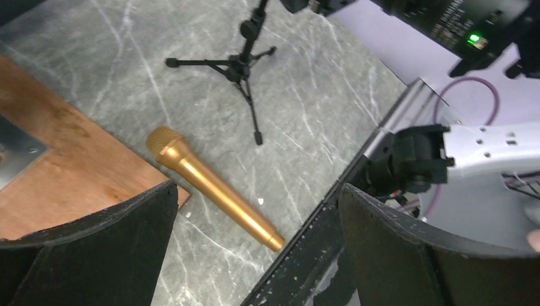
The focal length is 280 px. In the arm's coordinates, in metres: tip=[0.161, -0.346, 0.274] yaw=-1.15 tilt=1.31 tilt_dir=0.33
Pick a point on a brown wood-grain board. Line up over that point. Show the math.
Brown wood-grain board: pixel (56, 171)
Spot straight below the gripper: (202, 237)
Offset right in the image: about -0.185 m
Offset up in the image: about 0.066 m
Image right, in the arm's axes = (cos(yaw), sin(yaw)) = (cos(-1.15), sin(-1.15)) = (0.408, -0.913)
Image up, in the arm's axes = (-sin(yaw), cos(yaw)) = (0.913, 0.408)
Move = offset right * image right + offset up * image up = -0.185 * (0.408, -0.913) + 0.066 * (0.913, 0.408) = (-0.015, 0.196) m
Target = tip + move = (0.161, -0.346) + (-0.015, 0.196) = (0.146, -0.150) m
Distance to move = sqrt((-0.015)^2 + 0.196^2) = 0.197 m
Already lined up (within 0.02 m)? 0.197 >= 0.02, so no
